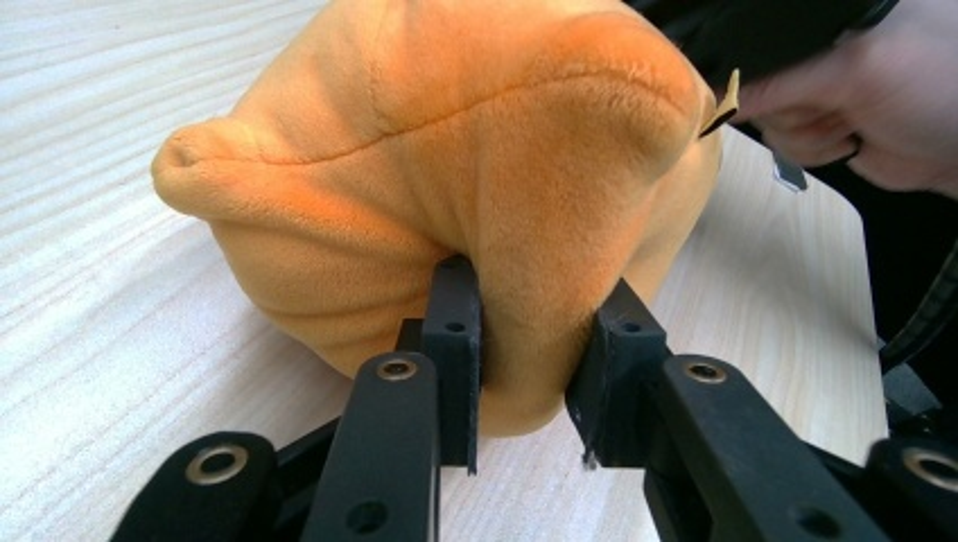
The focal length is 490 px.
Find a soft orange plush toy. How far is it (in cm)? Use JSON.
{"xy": [473, 129], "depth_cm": 7.7}
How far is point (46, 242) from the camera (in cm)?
14.5
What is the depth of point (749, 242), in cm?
28.2
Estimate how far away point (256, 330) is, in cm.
15.1
